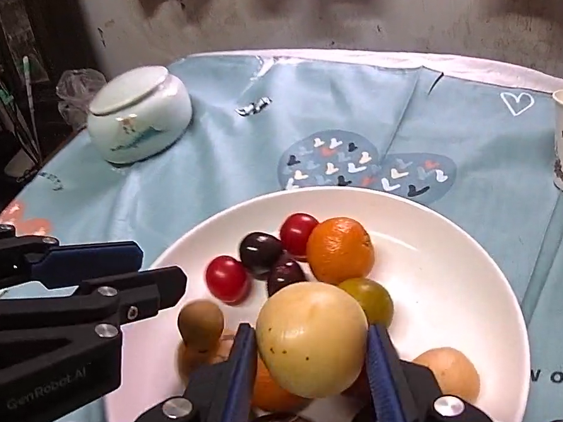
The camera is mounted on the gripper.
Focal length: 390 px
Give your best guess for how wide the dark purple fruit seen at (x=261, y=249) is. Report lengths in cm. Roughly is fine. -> 3 centimeters
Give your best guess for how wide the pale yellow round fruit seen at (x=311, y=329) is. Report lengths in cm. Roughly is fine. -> 3 centimeters
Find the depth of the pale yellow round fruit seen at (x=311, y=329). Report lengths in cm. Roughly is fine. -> 11 centimeters
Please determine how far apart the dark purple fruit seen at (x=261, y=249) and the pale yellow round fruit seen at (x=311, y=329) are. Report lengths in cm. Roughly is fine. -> 15 centimeters
